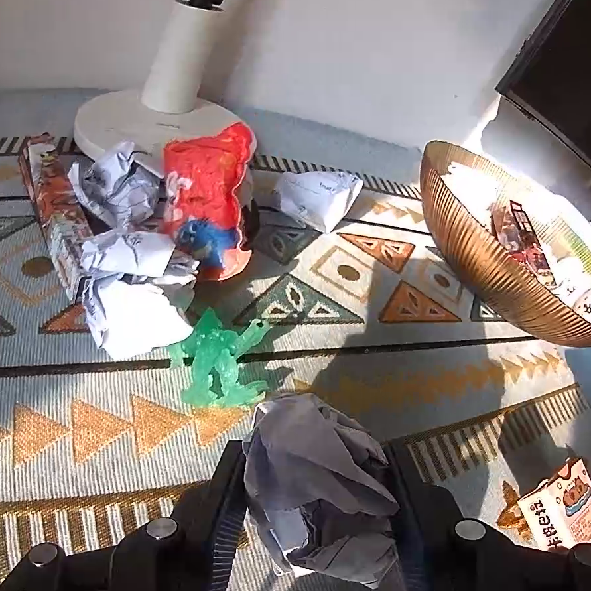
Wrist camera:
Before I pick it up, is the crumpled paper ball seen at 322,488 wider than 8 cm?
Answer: Nope
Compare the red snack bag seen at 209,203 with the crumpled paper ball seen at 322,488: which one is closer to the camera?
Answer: The crumpled paper ball
